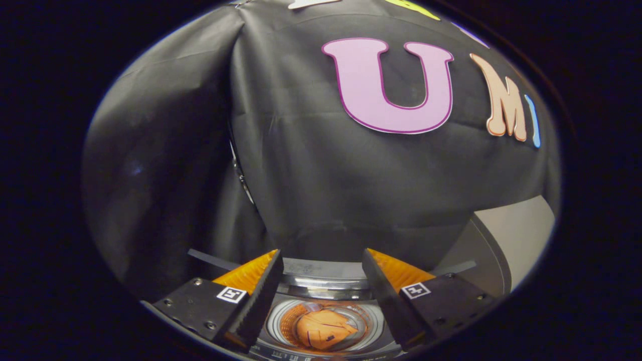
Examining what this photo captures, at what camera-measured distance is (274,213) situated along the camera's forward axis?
383 mm

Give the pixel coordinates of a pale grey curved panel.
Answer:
(506, 240)

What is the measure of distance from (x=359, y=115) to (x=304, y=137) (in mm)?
119

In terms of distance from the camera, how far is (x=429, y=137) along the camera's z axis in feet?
0.84

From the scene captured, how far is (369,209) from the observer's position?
37.6 centimetres

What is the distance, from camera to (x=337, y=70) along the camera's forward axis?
22.2cm

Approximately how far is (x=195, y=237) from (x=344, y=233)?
0.36 metres

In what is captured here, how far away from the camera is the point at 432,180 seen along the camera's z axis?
30.6 cm

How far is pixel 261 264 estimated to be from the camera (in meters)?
0.11

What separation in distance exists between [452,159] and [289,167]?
0.35m

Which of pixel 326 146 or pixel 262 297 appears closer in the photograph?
pixel 262 297

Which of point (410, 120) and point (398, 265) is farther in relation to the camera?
point (410, 120)

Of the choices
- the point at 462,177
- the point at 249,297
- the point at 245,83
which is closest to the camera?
the point at 249,297

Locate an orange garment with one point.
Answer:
(323,328)

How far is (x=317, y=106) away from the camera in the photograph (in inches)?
10.84

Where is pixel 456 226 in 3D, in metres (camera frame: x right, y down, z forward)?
(0.376, 0.131, 0.346)

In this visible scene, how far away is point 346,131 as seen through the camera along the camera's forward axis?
295 mm

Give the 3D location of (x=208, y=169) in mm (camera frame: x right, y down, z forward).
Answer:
(-246, -42, 283)

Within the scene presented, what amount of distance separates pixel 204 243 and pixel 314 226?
281 mm
